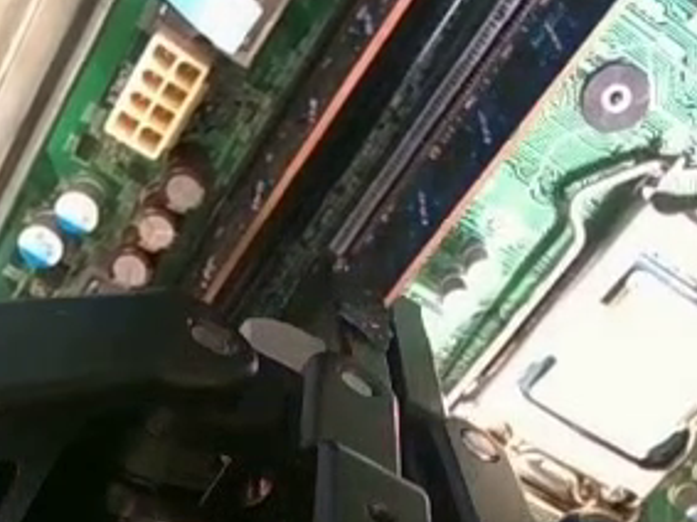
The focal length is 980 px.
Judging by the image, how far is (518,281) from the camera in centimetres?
18.7

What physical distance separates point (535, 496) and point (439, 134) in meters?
0.084

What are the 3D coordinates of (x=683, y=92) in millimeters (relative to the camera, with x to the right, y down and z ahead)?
(58, -29, 175)

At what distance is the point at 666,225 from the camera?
182 mm

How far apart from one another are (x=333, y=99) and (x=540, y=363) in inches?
2.96

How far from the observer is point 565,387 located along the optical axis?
194 millimetres

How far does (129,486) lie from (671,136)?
11.8cm

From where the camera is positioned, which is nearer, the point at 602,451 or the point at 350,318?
the point at 350,318

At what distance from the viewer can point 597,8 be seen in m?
0.163

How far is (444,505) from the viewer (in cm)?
11.2

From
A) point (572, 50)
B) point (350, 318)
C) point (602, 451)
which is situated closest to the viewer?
point (350, 318)

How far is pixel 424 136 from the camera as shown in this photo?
170mm

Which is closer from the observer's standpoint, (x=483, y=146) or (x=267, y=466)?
(x=267, y=466)

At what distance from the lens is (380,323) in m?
0.149

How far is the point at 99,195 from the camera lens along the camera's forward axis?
173mm

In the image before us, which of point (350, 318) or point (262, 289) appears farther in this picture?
point (262, 289)

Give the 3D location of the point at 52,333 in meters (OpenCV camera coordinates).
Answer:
(-0.030, 0.007, 0.098)

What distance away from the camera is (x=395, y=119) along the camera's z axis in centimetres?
16.8

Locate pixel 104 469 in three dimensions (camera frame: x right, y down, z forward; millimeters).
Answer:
(-27, 23, 104)

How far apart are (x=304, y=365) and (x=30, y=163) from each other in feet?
0.266

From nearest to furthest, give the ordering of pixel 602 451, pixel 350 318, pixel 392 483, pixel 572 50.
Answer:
1. pixel 392 483
2. pixel 350 318
3. pixel 572 50
4. pixel 602 451

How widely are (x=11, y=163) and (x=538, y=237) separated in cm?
10.0

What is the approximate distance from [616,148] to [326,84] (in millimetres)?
58
